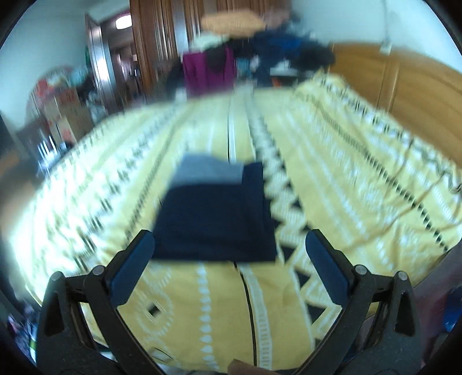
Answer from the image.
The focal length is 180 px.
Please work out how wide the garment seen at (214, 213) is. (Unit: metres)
0.257 m
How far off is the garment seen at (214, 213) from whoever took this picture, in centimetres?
38.3 cm
